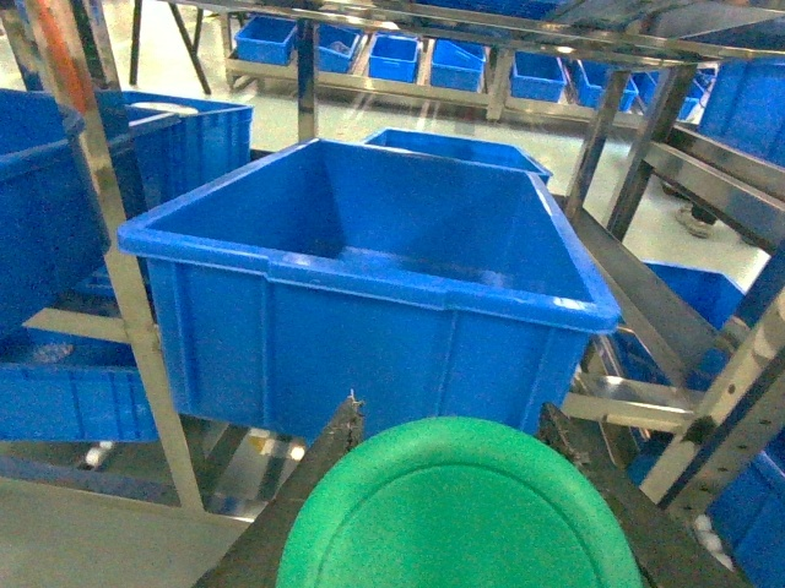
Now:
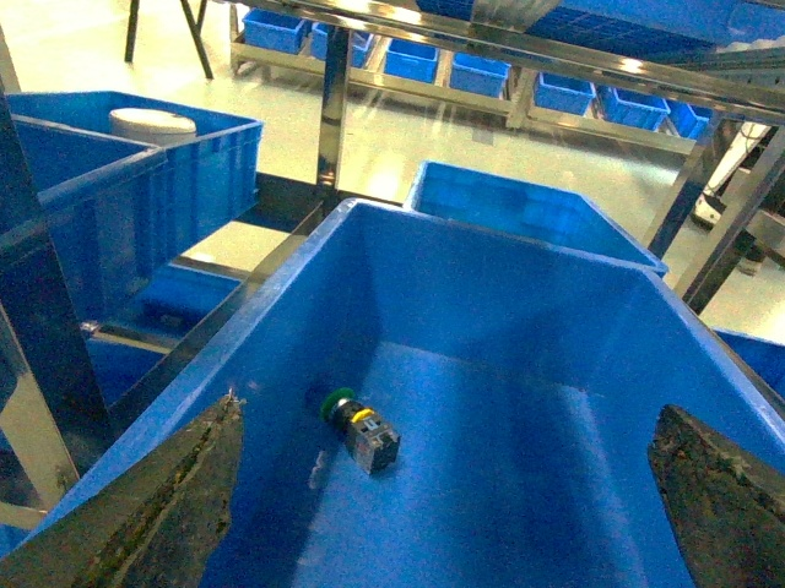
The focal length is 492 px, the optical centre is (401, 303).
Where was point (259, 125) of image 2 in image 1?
[249, 108]
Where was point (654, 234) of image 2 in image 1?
[578, 173]
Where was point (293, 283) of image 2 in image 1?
[267, 167]
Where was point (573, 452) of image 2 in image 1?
hidden
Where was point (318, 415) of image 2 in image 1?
hidden
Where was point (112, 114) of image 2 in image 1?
[132, 106]
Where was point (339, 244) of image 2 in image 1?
[303, 162]
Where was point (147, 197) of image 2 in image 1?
[168, 148]
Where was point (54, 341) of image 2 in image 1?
[128, 187]
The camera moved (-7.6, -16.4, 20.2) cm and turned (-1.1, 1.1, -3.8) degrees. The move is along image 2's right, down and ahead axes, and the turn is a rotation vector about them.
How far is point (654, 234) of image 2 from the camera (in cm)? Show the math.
In image 1: (578, 173)
Lens distortion: small
With the camera's turn undone = (578, 173) rotated by (1.1, -1.1, 3.8) degrees = (577, 175)
Disparity in x = 577 − 654 = -77 px
Pixels from centre = 577 − 401 = 176 px
Depth = (focal length × move right − pixels from centre × move ahead) ÷ disparity = (492 × (-7.6) − 176 × 20.2) ÷ (-77) = (-3739.2 − 3555.2) ÷ (-77) = -7294.4 ÷ (-77) = 94.7 cm
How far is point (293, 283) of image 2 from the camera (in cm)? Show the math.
In image 1: (267, 167)
Lens distortion: small
With the camera's turn undone = (267, 167) rotated by (1.1, -1.1, 3.8) degrees = (266, 147)
Disparity in y = 147 − 283 = -136 px
Pixels from centre = 147 − 303 = -156 px
Depth = (focal length × move down − pixels from centre × move ahead) ÷ disparity = (492 × (-16.4) − (-156) × 20.2) ÷ (-136) = (-8068.8 − (-3151.2)) ÷ (-136) = -4917.6 ÷ (-136) = 36.2 cm
